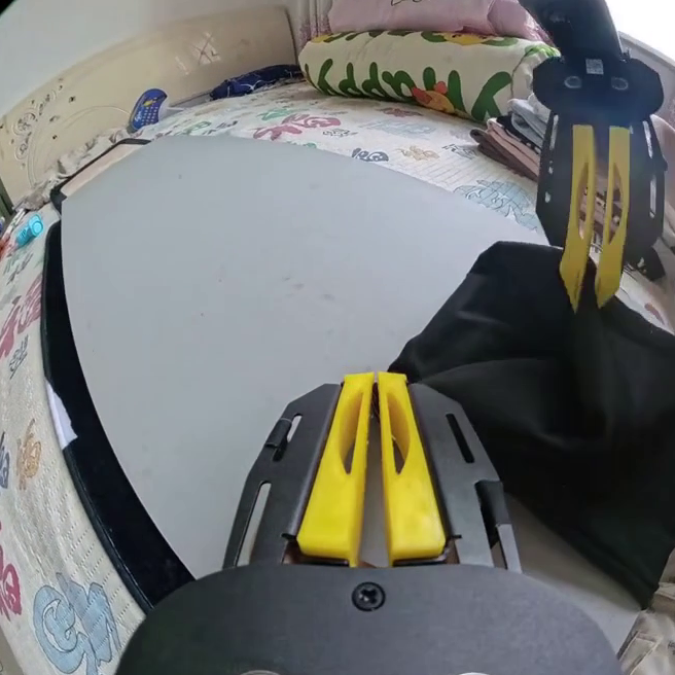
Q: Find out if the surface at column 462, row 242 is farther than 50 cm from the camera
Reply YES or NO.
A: NO.
